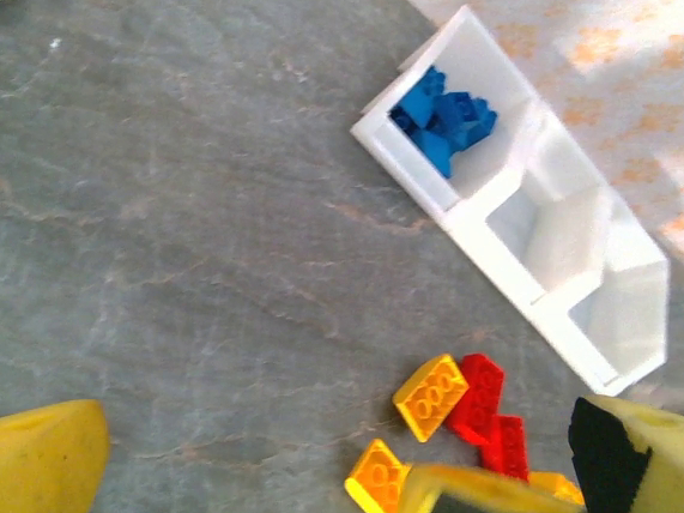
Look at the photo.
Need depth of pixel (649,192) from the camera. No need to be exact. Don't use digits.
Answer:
seven hundred twenty millimetres
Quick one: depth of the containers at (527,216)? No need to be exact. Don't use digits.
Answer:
five hundred thirty-two millimetres
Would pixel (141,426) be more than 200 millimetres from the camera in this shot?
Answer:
yes
